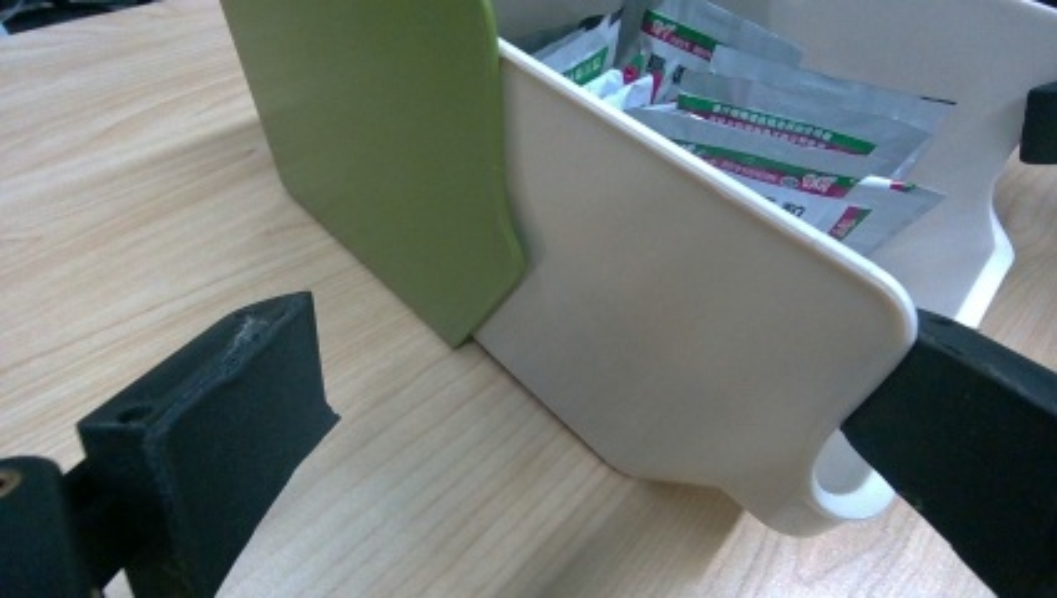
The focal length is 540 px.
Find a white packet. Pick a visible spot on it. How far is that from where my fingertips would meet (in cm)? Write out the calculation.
Where the fingertips would meet: pixel (574, 335), depth ≈ 11.4 cm
White packet: pixel (838, 128), depth ≈ 15.8 cm
Ahead = object depth - fingertip depth = 15.8 - 11.4 = 4.4 cm
Right of the fingertips ≈ 8.2 cm
Down from the fingertips ≈ -5.8 cm
Distance = √(ahead² + right² + down²) = √(4.4² + 8.2² + (-5.8)²) = 11.0 cm
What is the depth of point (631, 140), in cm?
8.2
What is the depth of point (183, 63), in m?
0.308
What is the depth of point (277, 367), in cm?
7.6
